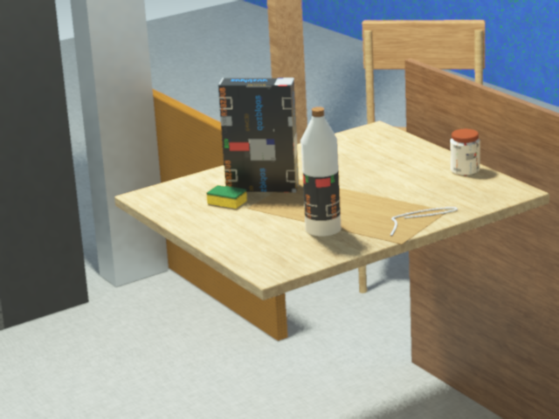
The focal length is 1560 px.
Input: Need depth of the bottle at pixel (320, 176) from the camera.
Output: approximately 3.73 m
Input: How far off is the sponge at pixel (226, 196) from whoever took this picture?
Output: approximately 3.97 m
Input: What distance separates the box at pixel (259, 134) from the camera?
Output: approximately 4.00 m
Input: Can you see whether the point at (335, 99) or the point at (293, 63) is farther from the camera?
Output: the point at (335, 99)
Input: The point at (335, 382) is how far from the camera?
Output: approximately 4.81 m
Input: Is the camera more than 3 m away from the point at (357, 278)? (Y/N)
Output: Y
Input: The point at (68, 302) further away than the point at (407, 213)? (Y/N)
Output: Y
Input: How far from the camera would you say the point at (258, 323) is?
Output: approximately 5.16 m
